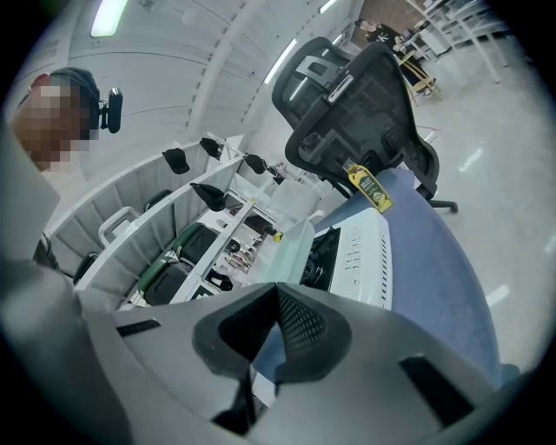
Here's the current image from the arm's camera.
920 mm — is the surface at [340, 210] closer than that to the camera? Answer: Yes
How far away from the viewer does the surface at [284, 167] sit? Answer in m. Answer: 4.369
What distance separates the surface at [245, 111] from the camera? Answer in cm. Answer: 301.8
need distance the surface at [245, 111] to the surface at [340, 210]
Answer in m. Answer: 4.092
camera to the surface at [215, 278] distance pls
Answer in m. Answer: 1.791
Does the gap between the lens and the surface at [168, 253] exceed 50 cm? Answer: Yes
